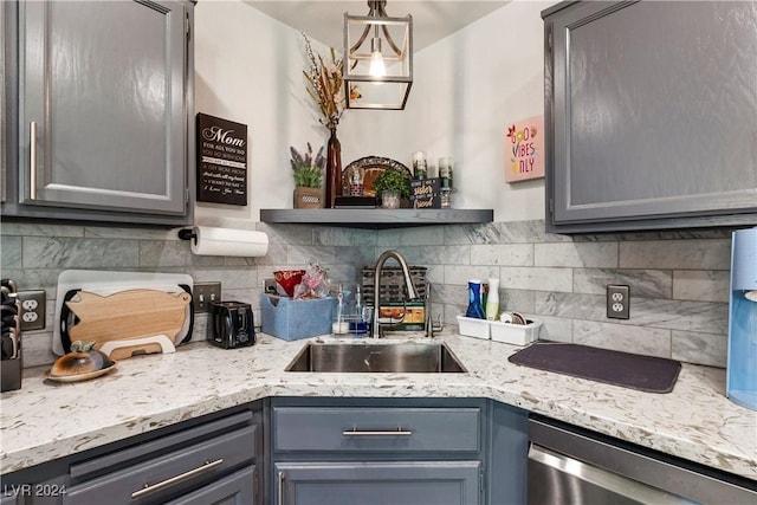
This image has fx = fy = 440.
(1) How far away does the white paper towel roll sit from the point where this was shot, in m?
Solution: 1.43 meters
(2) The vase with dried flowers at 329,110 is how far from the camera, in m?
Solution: 1.77 meters
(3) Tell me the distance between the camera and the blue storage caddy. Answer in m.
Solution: 1.49 meters
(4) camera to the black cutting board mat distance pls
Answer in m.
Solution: 1.18 meters
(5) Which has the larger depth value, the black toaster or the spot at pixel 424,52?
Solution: The spot at pixel 424,52
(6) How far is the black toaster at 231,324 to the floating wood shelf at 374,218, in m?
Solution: 0.59 meters
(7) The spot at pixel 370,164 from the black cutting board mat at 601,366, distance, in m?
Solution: 1.10 meters
